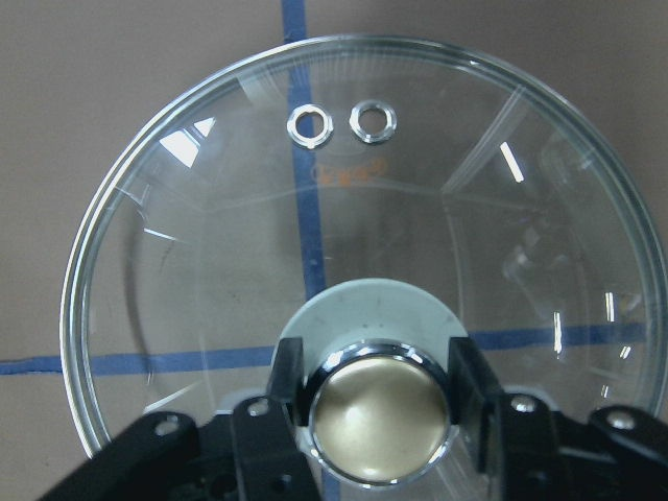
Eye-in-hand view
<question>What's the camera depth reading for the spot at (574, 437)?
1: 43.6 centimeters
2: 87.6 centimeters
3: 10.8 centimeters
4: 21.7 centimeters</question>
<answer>3</answer>
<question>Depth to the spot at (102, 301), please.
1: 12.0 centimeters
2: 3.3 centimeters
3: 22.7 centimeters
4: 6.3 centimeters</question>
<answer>3</answer>
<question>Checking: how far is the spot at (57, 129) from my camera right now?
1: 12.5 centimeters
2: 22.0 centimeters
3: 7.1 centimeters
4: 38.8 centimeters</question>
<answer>2</answer>
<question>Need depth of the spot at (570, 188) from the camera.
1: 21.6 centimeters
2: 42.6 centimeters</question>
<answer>1</answer>
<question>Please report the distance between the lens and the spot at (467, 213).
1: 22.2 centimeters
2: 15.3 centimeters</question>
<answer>1</answer>
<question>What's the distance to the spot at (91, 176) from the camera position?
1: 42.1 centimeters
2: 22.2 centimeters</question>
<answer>2</answer>
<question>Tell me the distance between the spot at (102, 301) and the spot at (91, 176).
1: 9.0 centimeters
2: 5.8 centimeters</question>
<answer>2</answer>
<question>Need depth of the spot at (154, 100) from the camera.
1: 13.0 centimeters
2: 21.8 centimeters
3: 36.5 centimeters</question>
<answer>2</answer>
